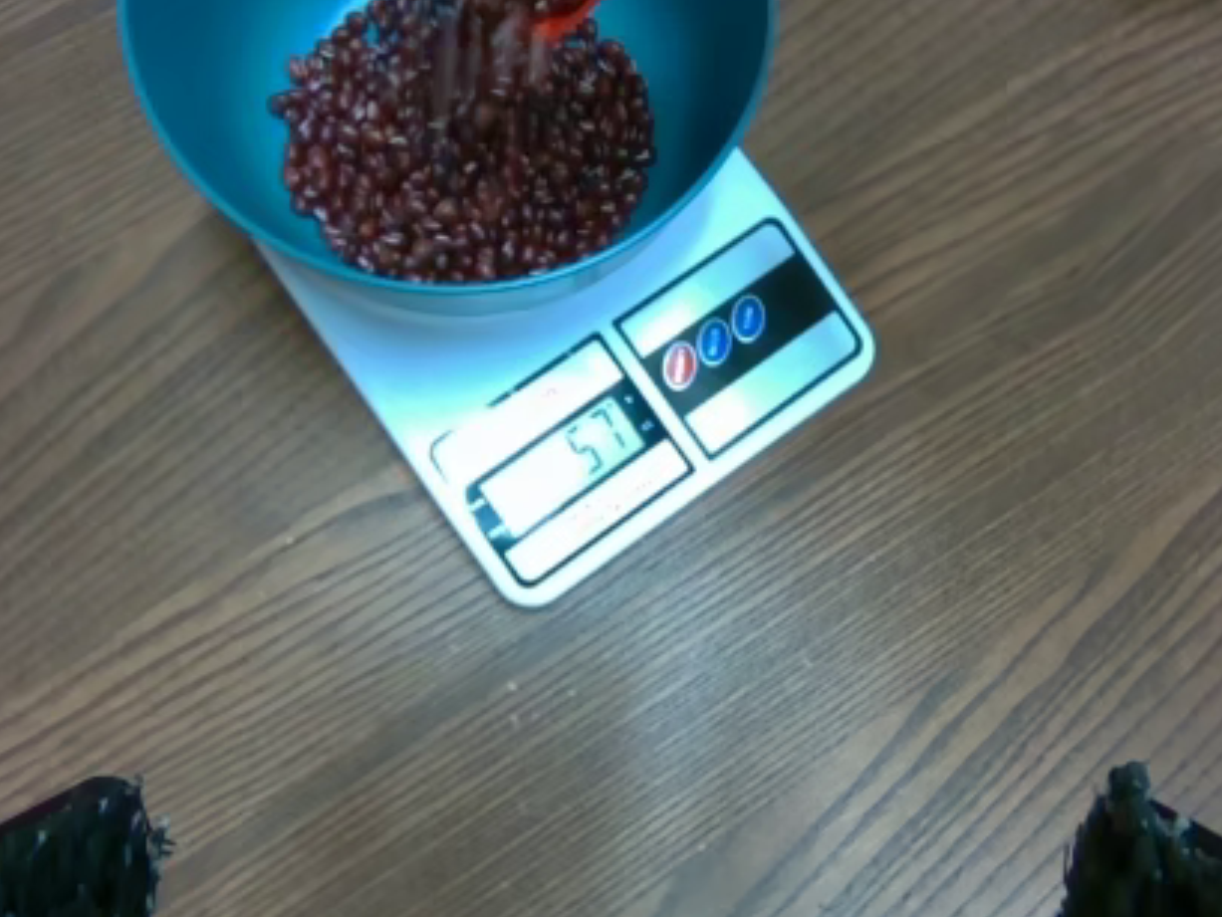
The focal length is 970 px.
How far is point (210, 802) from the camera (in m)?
0.305
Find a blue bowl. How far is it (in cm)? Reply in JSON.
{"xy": [222, 10], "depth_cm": 27.7}
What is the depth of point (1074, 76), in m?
0.372
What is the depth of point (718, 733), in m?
0.320
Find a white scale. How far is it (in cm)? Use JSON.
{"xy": [575, 410], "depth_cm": 31.5}
